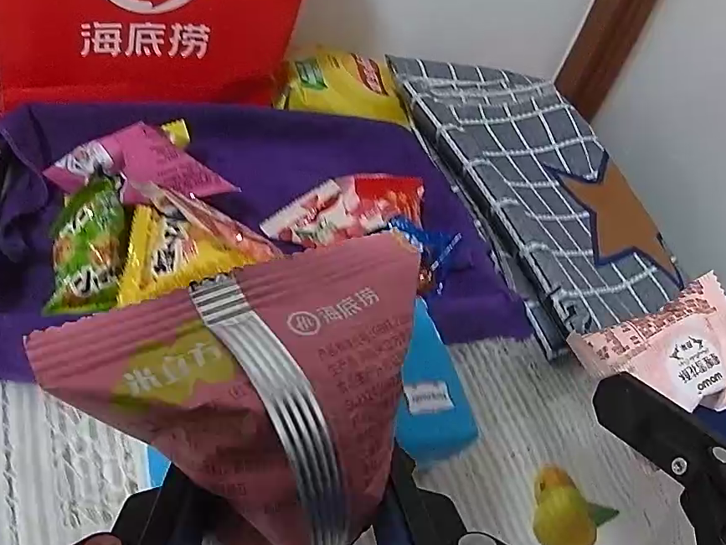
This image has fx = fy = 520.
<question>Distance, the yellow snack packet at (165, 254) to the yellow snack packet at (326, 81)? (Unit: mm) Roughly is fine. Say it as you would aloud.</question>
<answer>two hundred sixty-six millimetres</answer>
